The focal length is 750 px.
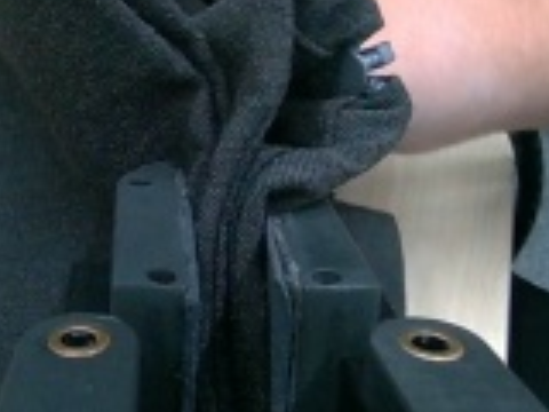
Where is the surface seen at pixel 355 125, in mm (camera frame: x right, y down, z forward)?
(13, -14, 130)

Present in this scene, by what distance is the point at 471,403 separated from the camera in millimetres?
68

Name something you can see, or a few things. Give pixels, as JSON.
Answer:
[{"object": "cloth", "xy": [111, 73]}]

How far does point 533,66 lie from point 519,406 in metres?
0.181

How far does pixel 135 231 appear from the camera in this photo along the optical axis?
8.9cm

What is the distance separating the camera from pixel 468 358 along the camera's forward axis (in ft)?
0.246

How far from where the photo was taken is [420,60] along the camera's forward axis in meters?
0.219

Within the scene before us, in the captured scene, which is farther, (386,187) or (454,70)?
(386,187)

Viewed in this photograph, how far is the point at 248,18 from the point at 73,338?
0.225 feet

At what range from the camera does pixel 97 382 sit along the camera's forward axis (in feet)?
0.212

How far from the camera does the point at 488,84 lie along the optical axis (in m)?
0.229

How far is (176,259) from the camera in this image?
8.4 centimetres

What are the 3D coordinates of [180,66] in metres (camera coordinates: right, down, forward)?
(-0.015, -0.022, 0.117)

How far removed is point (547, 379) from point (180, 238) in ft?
0.853

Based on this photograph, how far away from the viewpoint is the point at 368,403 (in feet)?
0.245

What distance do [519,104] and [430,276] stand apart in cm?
7.3
